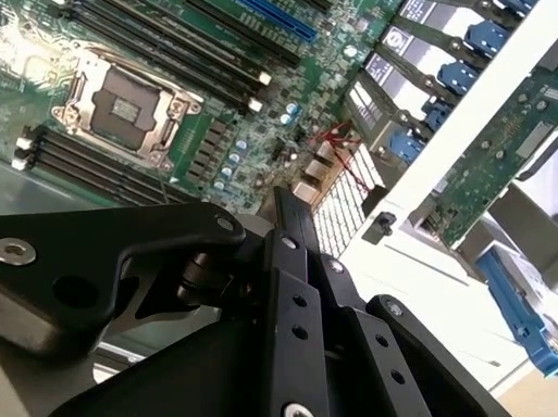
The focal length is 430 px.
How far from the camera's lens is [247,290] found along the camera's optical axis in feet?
0.334

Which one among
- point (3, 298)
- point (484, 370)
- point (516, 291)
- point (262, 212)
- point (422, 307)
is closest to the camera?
point (3, 298)

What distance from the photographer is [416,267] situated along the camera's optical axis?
1.452ft

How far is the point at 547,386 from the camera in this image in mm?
1823

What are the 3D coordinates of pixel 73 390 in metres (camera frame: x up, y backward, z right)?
(-0.028, -0.063, -0.031)

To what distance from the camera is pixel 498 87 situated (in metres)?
0.182

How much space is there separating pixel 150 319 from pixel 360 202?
0.176m

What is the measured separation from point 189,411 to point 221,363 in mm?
13

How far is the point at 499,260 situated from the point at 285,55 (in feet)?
0.818

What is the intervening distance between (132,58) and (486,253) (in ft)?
1.089

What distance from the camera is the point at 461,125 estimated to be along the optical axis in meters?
0.189

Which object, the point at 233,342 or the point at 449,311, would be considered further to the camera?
the point at 449,311

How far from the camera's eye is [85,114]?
0.334 meters

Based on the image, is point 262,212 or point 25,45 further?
point 25,45

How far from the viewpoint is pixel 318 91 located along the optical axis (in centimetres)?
33.1

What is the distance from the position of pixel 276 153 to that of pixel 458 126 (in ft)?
0.578

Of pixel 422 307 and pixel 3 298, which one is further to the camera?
pixel 422 307

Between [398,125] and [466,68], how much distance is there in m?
0.042

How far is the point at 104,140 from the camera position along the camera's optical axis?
13.45 inches

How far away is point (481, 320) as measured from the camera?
1.574ft

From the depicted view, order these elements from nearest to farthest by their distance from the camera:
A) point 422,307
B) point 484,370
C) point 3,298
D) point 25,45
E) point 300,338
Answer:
point 3,298 → point 300,338 → point 25,45 → point 422,307 → point 484,370

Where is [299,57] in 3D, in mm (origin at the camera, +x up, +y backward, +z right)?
(108, -312, 15)

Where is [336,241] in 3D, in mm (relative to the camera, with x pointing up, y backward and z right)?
(-19, -248, 33)
